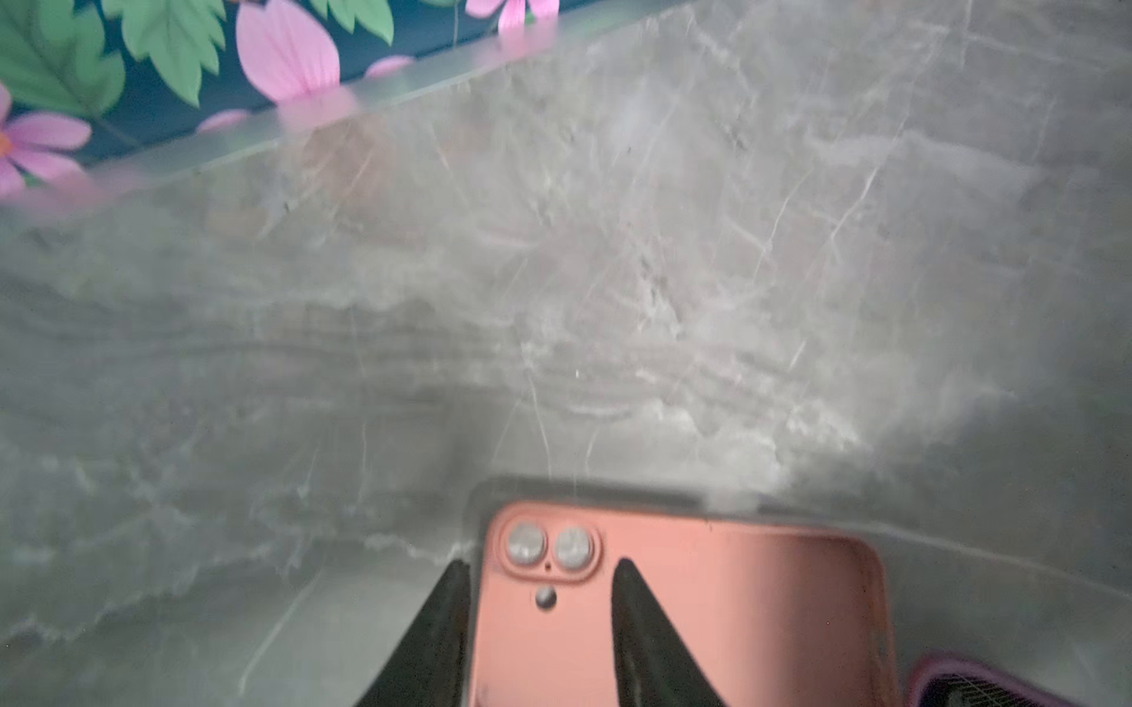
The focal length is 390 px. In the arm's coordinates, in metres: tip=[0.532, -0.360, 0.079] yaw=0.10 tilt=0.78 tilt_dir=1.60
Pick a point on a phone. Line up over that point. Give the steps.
Phone: at (772, 600)
Where the gripper would land: (529, 552)
Error right in the picture ~ 0.094 m
Error up in the picture ~ -0.018 m
Picture right, in the arm's axes = (cos(yaw), sin(yaw)) = (cos(0.10), sin(0.10)) = (0.995, 0.100)
Picture up, in the arm's axes = (-sin(yaw), cos(yaw)) = (-0.100, 0.995)
Move = error right * picture right + error up * picture up = 0.094 * (0.995, 0.100) + (-0.018) * (-0.100, 0.995) = (0.095, -0.009) m
New position = tip + move = (0.532, -0.360) + (0.095, -0.009) = (0.627, -0.369) m
Distance to move = sqrt(0.095**2 + (-0.009)**2) = 0.095 m
Lined up already (within 0.02 m)? 0.095 >= 0.02, so no
